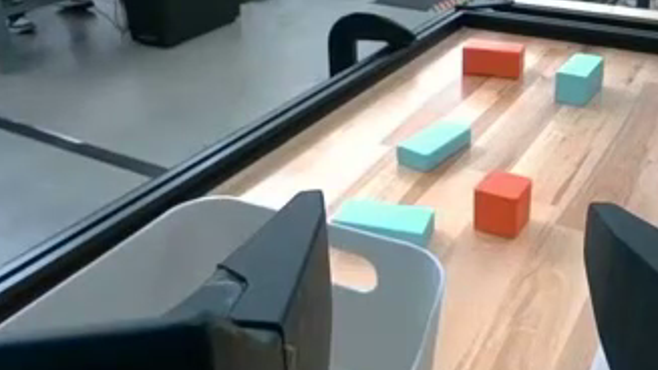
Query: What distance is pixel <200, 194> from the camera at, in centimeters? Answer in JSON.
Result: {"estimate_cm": 49.2}
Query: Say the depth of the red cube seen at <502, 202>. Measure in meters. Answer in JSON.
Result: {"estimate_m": 0.403}
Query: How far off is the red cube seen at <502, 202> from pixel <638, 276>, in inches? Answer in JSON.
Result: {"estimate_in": 13.2}
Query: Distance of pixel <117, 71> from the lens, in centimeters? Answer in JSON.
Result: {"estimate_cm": 315.5}
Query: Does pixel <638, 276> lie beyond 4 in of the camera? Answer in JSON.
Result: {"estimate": false}
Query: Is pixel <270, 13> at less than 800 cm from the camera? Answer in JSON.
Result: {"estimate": true}
